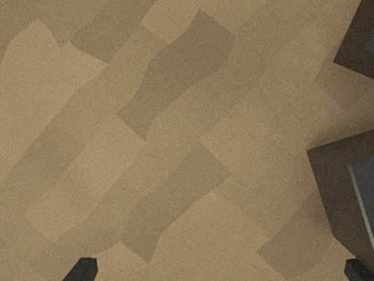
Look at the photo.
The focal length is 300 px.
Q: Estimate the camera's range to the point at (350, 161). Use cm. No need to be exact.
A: 9 cm
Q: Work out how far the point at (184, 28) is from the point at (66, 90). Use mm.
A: 58 mm
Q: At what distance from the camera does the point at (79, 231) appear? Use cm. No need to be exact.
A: 14 cm
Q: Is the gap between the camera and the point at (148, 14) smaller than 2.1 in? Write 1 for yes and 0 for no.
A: 0
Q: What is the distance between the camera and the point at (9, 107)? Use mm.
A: 135 mm
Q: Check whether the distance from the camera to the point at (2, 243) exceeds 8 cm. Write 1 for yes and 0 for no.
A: 1
